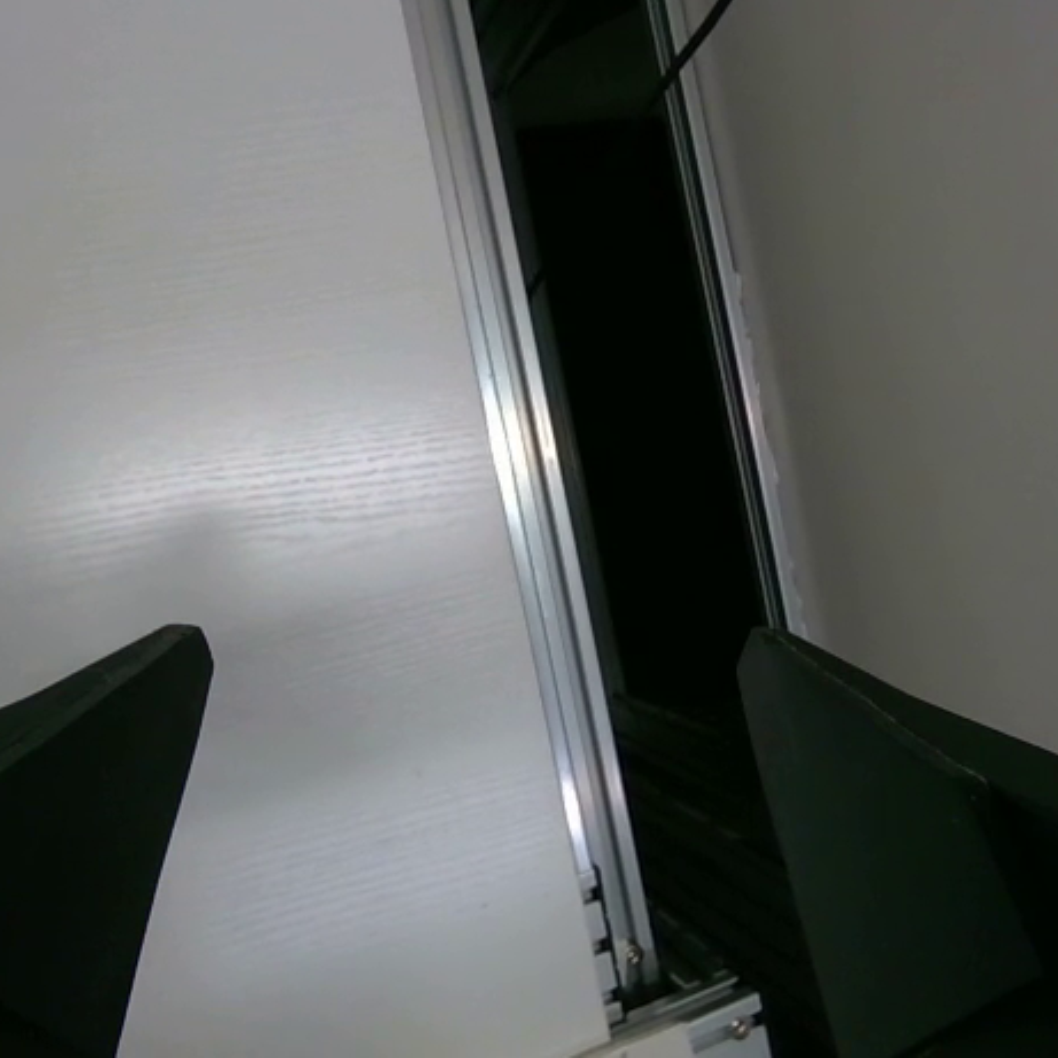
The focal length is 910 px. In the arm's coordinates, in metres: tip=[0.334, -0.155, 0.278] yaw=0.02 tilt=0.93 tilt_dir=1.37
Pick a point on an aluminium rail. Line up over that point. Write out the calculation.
Aluminium rail: at (501, 416)
Where the gripper would land: (301, 593)
Offset right in the image ≈ 0.099 m
Offset up in the image ≈ 0.086 m
Image right, in the arm's axes = (cos(yaw), sin(yaw)) = (cos(0.02), sin(0.02)) = (1.000, 0.020)
Image up, in the arm's axes = (-sin(yaw), cos(yaw)) = (-0.020, 1.000)
Move = offset right × image right + offset up × image up = 0.099 × (1.000, 0.020) + 0.086 × (-0.020, 1.000) = (0.097, 0.088) m
Target = tip + move = (0.334, -0.155) + (0.097, 0.088) = (0.431, -0.067) m
Distance to move = √(0.097² + 0.088²) = 0.131 m
Already lined up (within 0.02 m)? 0.131 ≥ 0.02, so no
